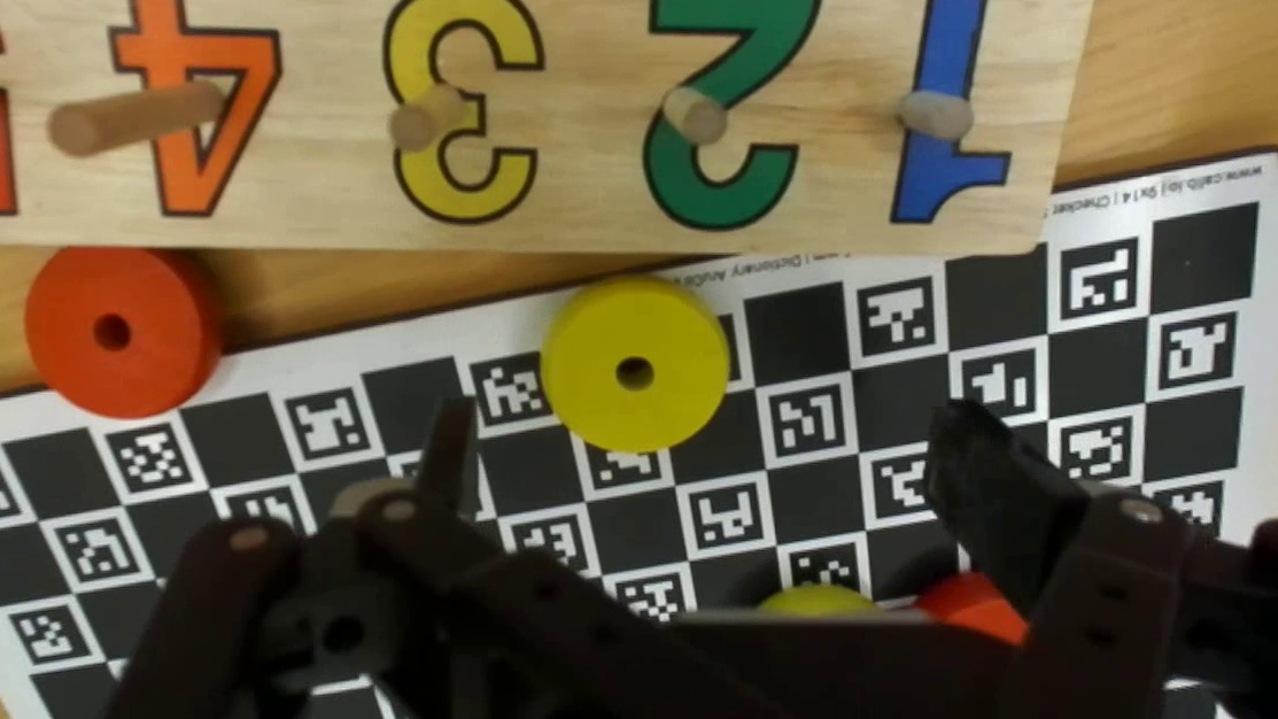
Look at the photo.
The orange circle located at x=122, y=321 width?
Answer:
3.7 cm
2 cm wide hole, the yellow circle located at x=637, y=361 pass or not
Answer:
no
Which sits in front relative to the camera, the yellow circle located at x=637, y=361 or the number board located at x=566, y=25?
Answer:
the number board
